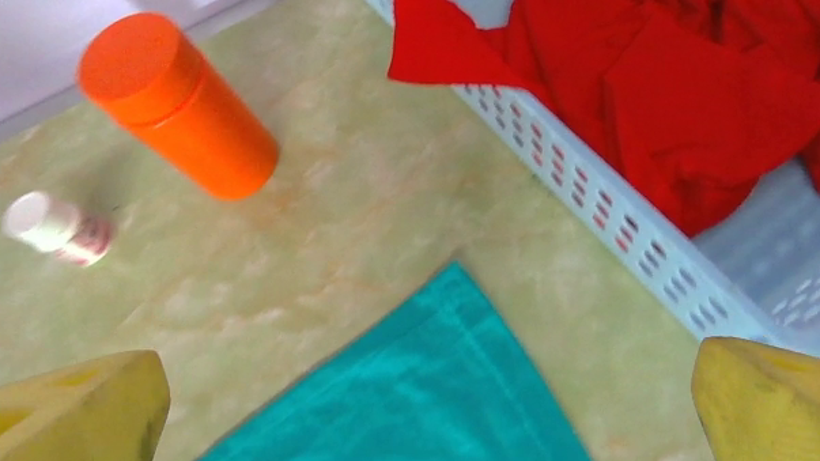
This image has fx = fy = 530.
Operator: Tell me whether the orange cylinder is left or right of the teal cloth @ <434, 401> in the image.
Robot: Left.
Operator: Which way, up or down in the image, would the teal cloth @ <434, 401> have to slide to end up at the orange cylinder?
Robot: Up.
